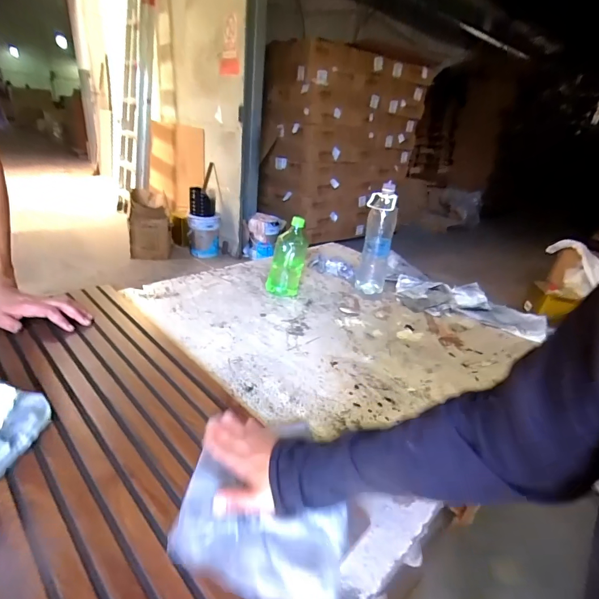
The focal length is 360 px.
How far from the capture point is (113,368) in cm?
60.9

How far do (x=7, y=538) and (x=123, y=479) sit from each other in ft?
0.373

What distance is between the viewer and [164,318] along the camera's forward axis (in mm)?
788

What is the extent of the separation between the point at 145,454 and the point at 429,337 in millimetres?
649

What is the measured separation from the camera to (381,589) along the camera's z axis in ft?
1.257

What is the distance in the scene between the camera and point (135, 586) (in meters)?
0.342

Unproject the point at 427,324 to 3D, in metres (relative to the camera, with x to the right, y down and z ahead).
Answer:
(0.323, 0.063, 0.916)

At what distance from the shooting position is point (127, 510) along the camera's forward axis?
0.402 metres

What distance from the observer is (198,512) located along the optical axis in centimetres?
40.0

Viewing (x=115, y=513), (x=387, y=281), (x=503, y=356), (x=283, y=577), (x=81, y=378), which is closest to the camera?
(x=283, y=577)

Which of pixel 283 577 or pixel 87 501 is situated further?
pixel 87 501

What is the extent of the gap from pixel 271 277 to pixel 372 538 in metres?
0.634

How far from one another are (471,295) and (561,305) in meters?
1.663

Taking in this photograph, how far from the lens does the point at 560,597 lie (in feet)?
3.478

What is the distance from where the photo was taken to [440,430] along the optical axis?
0.356 m

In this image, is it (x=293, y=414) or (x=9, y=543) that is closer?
(x=9, y=543)

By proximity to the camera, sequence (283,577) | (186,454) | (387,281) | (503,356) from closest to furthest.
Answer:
1. (283,577)
2. (186,454)
3. (503,356)
4. (387,281)

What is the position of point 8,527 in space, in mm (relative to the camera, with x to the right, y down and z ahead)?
(-305, 240, 377)

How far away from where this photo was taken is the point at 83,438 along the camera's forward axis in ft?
1.571

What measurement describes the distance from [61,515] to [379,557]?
35.5 centimetres

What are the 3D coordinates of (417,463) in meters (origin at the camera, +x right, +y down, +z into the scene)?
(0.118, 0.164, 0.362)

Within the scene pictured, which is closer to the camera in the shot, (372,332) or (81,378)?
(81,378)

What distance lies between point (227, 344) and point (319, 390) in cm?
21.2
